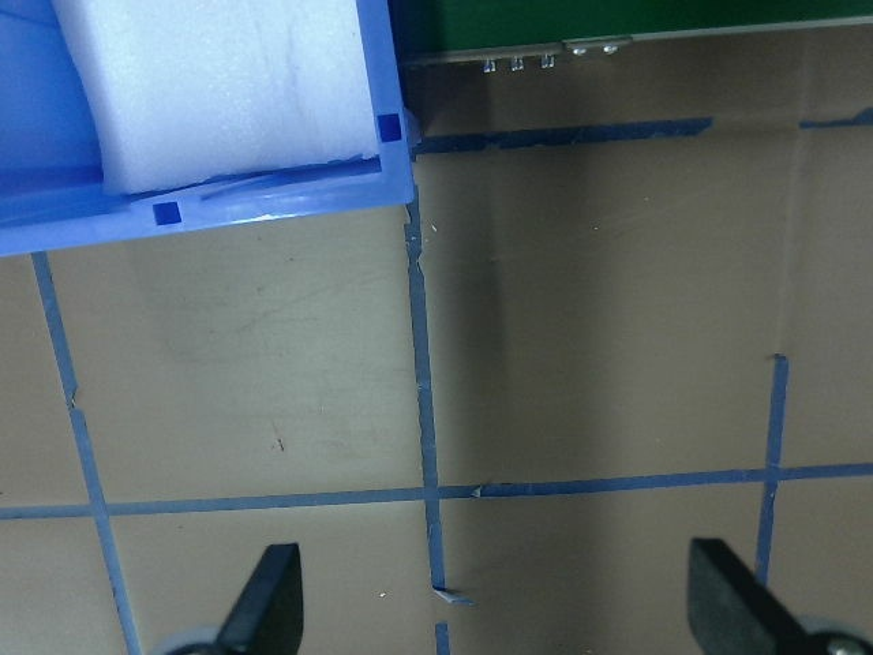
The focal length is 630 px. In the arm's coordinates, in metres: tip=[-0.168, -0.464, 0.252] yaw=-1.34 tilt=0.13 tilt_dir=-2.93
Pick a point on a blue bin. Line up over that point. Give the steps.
Blue bin: at (49, 157)
Where the gripper would land: (462, 320)
Gap right in the image ~ -0.212 m
Gap up in the image ~ 0.107 m
Image right, in the arm's axes = (cos(yaw), sin(yaw)) = (cos(-1.34), sin(-1.34)) = (0.229, -0.973)
Image up, in the arm's axes = (-sin(yaw), cos(yaw)) = (0.973, 0.229)
Move = gap right * image right + gap up * image up = -0.212 * (0.229, -0.973) + 0.107 * (0.973, 0.229) = (0.056, 0.231) m
Goal = tip + move = (-0.168, -0.464) + (0.056, 0.231) = (-0.112, -0.233) m
Distance to move = sqrt(0.056**2 + 0.231**2) = 0.238 m
Lined up to begin with (within 0.02 m)? 0.238 >= 0.02, so no
